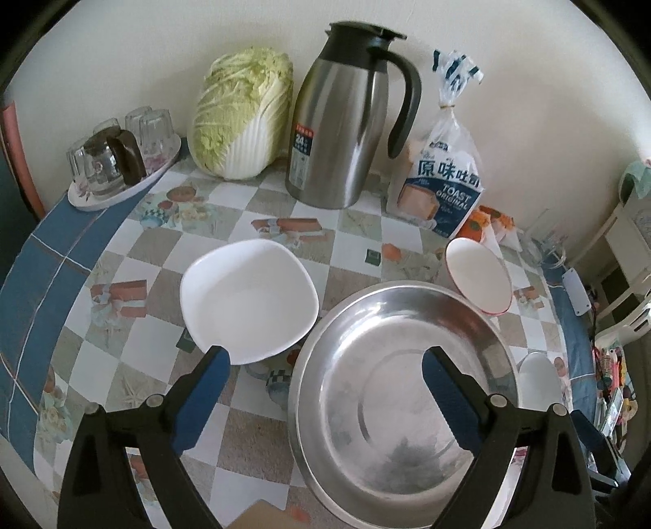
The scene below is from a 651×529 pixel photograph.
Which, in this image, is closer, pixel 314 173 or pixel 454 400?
pixel 454 400

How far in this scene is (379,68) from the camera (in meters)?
0.215

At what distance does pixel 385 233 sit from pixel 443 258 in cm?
11.2

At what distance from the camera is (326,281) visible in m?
0.292

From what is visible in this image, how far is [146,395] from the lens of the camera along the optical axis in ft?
0.587

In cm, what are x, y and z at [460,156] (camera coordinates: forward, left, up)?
(27.6, -18.6, 16.8)

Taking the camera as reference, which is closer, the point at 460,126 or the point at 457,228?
the point at 460,126

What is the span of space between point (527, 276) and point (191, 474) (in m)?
0.614

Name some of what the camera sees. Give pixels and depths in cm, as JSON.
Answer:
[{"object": "strawberry-print bowl", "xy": [478, 276], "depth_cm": 29.8}, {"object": "steel thermos jug", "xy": [346, 121], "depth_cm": 26.6}, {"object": "toast bag", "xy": [443, 179], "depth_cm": 30.2}, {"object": "napa cabbage", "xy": [244, 114], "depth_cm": 25.4}, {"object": "large steel basin", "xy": [403, 387], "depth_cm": 20.8}, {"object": "white squarish bowl", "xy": [247, 301], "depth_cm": 25.5}]

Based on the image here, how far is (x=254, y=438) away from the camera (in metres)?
0.185

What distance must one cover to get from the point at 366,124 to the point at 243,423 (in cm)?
36.3

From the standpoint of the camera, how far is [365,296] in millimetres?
217

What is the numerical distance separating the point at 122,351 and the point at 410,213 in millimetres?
432

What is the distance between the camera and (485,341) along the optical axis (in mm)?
223

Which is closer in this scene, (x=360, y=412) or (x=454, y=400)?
(x=454, y=400)

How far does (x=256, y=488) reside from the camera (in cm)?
15.7

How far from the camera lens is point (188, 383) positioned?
75 mm

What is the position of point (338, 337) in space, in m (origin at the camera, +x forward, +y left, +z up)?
(0.211, -0.012, -0.050)
